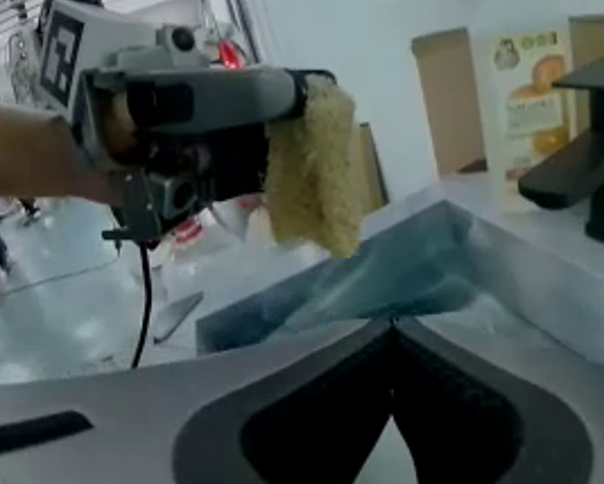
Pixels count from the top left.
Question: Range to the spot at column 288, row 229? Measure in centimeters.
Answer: 17.0 cm.

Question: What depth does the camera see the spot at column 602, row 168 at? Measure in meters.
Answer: 0.163 m.

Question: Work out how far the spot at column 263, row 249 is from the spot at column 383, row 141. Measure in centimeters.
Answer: 44.2 cm.

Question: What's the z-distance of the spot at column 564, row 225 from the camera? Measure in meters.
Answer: 0.281 m.

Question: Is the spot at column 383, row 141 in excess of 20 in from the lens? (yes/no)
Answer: Yes.

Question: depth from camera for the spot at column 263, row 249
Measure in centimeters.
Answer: 90.9 cm.

